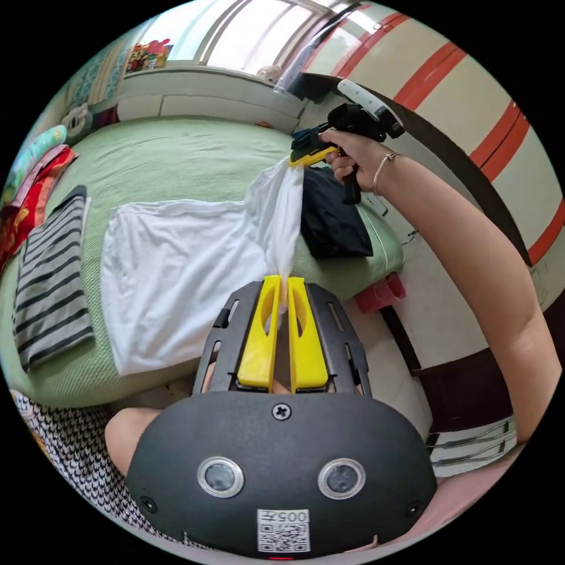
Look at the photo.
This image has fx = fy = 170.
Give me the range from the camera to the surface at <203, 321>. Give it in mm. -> 328 mm
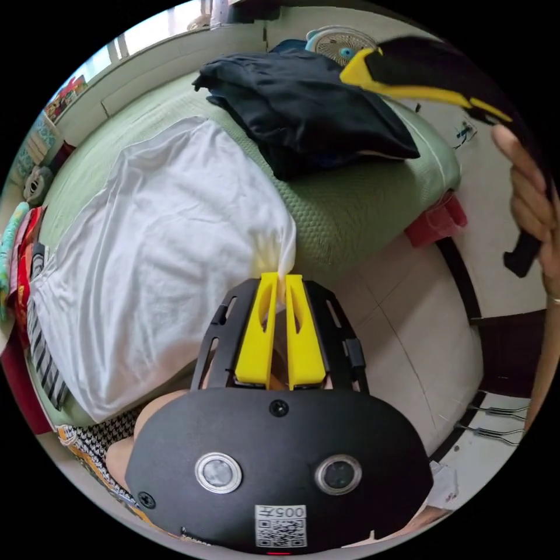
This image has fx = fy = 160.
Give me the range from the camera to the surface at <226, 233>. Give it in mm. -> 204 mm
